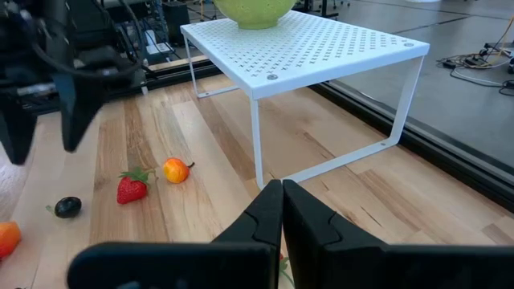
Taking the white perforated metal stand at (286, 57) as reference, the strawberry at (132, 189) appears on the left side in the photo.
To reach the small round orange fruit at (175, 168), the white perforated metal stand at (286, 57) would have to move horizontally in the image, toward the left.
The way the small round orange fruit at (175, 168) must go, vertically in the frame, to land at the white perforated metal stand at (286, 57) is up.
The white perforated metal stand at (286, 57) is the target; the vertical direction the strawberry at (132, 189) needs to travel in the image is up.
